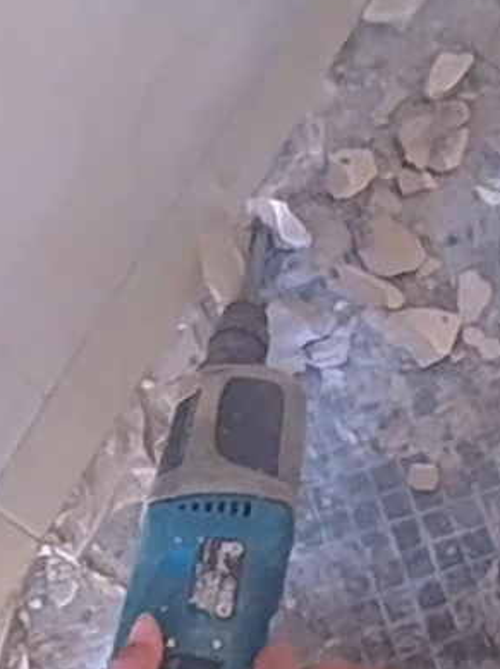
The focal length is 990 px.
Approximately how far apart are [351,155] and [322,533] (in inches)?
12.18

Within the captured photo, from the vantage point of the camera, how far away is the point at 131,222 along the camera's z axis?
65.5cm

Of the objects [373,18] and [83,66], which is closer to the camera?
[83,66]

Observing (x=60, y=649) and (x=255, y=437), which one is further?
(x=60, y=649)

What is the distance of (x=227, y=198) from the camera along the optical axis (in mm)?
764

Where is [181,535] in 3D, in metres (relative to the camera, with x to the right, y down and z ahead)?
(-0.038, 0.111, 0.546)

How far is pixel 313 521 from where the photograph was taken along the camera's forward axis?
698 mm

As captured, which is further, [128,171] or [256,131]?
[256,131]

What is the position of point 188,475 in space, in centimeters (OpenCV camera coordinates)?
(-3.5, 8.2, 57.3)

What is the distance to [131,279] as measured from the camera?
0.686 m

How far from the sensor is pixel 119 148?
0.612 m

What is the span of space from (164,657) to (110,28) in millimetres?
332

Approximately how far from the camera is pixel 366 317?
2.471 ft

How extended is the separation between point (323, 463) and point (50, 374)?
0.683 ft

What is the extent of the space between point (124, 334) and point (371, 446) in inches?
7.63

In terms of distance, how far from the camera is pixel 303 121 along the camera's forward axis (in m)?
0.833

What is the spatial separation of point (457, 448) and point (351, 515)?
91mm

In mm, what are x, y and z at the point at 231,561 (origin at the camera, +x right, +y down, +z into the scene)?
(-10, 123, 535)

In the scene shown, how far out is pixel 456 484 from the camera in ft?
2.267

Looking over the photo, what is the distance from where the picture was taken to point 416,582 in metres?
0.668

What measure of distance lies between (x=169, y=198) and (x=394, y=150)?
215 mm

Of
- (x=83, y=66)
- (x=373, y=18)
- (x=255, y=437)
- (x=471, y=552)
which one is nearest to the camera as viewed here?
(x=83, y=66)

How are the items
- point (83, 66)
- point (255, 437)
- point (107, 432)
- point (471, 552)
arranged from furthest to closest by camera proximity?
point (107, 432)
point (471, 552)
point (255, 437)
point (83, 66)
